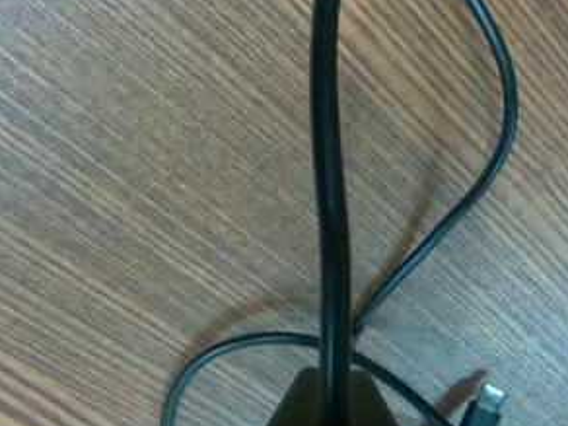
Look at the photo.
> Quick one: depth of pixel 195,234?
approximately 17.4 centimeters
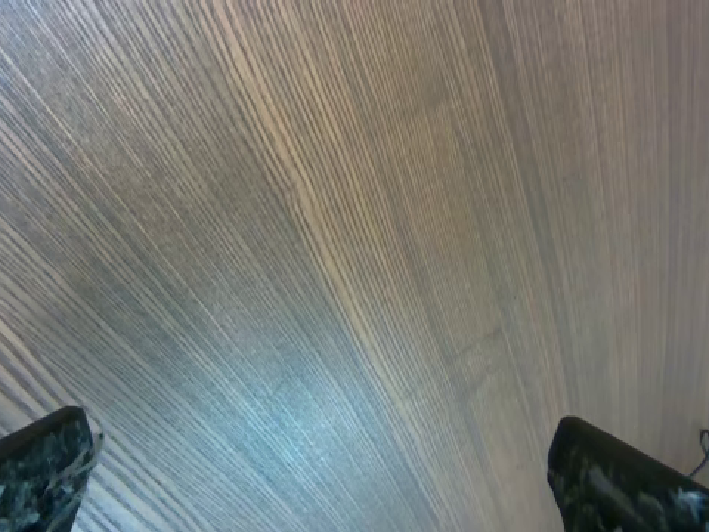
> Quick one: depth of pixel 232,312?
approximately 22.4 centimeters
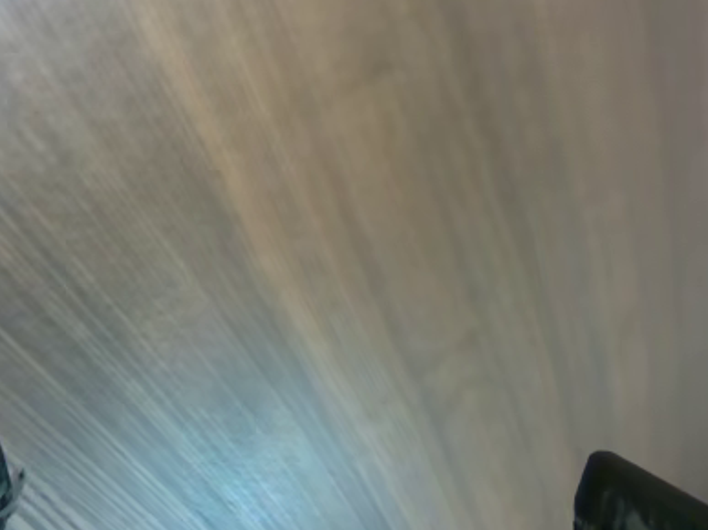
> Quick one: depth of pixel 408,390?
approximately 33.1 centimeters
